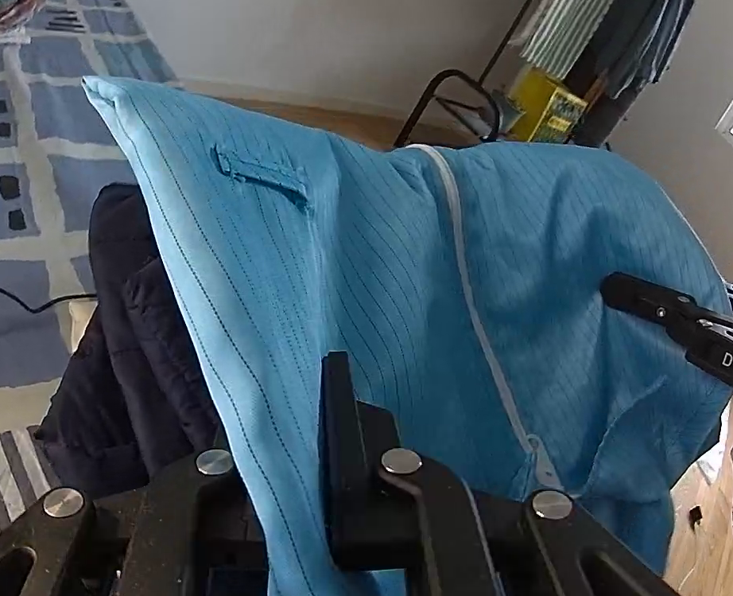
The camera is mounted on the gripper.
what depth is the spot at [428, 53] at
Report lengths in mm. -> approximately 1776 mm
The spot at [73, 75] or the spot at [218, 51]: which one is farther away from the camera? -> the spot at [218, 51]
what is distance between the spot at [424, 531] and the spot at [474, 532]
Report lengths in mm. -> approximately 8 mm
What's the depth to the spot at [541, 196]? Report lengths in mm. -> approximately 233 mm
